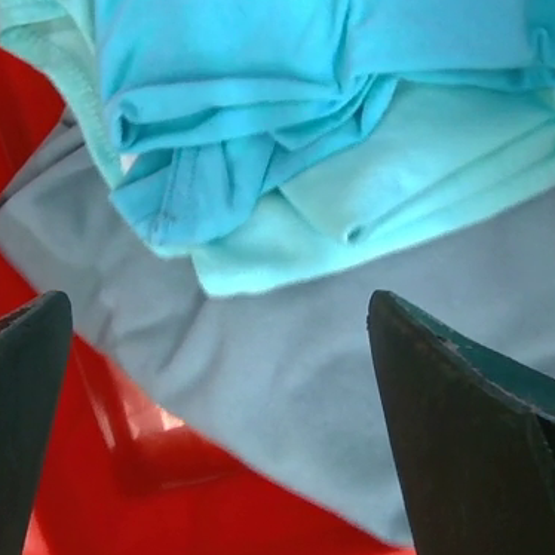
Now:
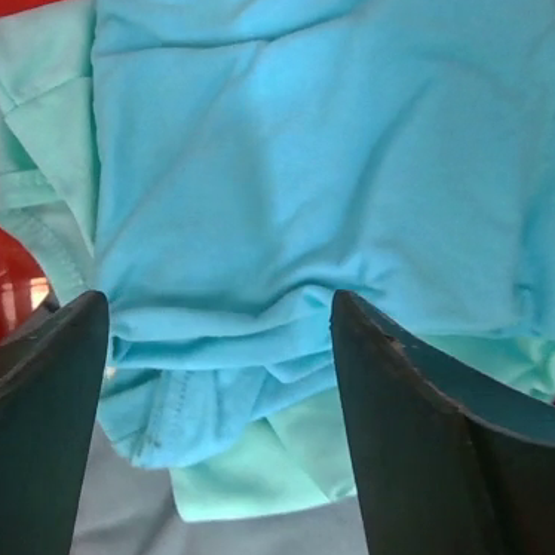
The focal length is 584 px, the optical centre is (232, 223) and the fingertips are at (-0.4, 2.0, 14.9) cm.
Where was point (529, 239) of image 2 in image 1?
out of view
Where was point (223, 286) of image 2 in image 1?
[220, 57]
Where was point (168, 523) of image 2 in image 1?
[198, 313]
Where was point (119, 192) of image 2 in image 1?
out of view
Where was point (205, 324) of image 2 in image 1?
[208, 96]
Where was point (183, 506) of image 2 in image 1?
[206, 279]
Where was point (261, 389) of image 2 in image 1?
[270, 160]
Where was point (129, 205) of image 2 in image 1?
out of view
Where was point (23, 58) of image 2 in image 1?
out of view
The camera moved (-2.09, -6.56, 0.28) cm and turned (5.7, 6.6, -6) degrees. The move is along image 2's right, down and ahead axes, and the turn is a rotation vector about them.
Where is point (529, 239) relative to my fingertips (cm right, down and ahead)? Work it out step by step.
Match in image 1: out of view, so can't triangulate
Depth ~ 22.3 cm
Right of the camera = (x - centre x) * depth / focal length = (529 - 232) * 22.3 / 584 = 11.3 cm
Down from the camera = (y - centre y) * depth / focal length = (239 - 223) * 22.3 / 584 = 0.6 cm
Offset = (right, down, depth) - fingertips = (11.3, 0.6, 22.3) - (-0.4, 2.0, 14.9) = (11.7, -1.4, 7.4) cm
Between the fingers? no
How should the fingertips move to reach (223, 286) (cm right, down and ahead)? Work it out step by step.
Match in image 1: (220, 57)
Lens distortion: small
Without the rotation = (220, 57) rotated by (-5.7, -6.6, 6) degrees = (168, 113)
Parallax in y = 113 - 286 = -173 px
Pixels from centre = 113 - 223 = -110 px
Depth = (focal length * move down - pixels from centre * move ahead) / parallax = (584 * (-6.56) - (-110) * 0.28) / (-173) = (-3831.04 - (-30.8)) / (-173) = -3800.24 / (-173) = 22.0 cm
Right of the camera = (x - centre x) * depth / focal length = (223 - 232) * 22.0 / 584 = -0.3 cm
Down from the camera = (y - centre y) * depth / focal length = (286 - 223) * 22.0 / 584 = 2.4 cm
Offset = (right, down, depth) - fingertips = (-0.3, 2.4, 22.0) - (-0.4, 2.0, 14.9) = (0.1, 0.4, 7.1) cm
Between the fingers? no
